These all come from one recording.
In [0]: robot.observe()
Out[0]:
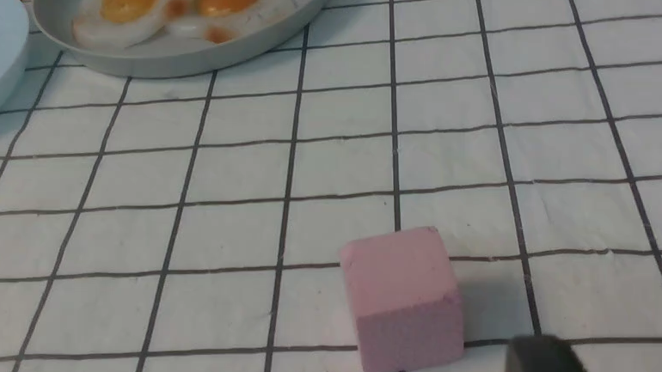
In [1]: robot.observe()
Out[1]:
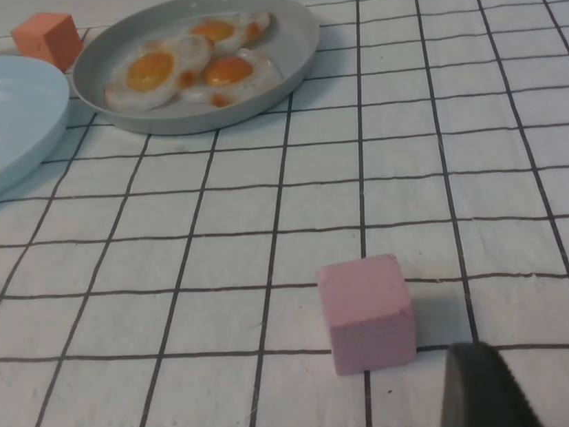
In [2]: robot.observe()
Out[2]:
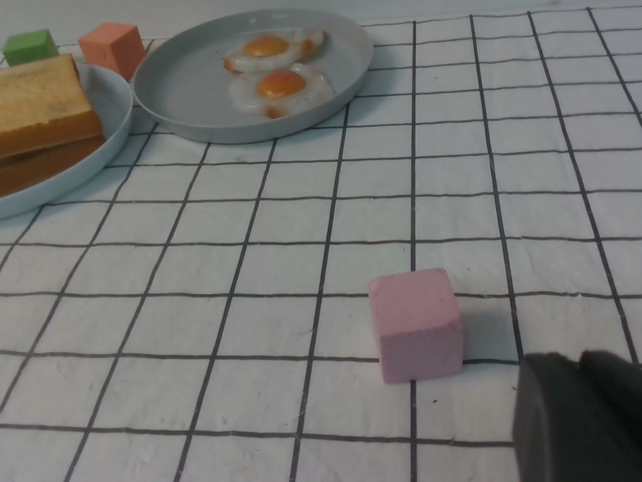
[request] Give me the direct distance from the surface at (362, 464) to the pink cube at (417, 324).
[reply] 6.1 centimetres
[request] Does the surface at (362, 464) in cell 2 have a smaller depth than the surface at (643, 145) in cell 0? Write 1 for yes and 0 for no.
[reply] 1
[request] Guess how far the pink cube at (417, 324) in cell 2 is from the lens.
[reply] 24.6 centimetres
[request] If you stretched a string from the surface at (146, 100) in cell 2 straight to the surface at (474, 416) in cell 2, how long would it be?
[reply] 34.7 centimetres
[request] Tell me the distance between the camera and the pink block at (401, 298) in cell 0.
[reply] 24.7 centimetres
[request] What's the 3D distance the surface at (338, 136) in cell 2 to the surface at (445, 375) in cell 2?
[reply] 20.8 centimetres
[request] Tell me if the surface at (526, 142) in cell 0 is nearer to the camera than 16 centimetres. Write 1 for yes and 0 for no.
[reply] 0
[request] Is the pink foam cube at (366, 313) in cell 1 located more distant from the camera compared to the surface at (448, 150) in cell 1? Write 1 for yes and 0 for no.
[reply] 0
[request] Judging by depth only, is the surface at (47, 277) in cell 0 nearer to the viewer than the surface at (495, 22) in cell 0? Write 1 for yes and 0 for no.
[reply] 1
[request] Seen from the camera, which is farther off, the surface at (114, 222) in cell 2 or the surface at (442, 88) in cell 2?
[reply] The surface at (442, 88) in cell 2
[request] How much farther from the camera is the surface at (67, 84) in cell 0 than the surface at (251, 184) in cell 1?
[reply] 5.9 centimetres
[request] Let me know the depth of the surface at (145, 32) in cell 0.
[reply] 45.2 centimetres
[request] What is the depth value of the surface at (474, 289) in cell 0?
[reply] 29.2 centimetres
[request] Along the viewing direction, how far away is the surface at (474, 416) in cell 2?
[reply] 25.3 centimetres
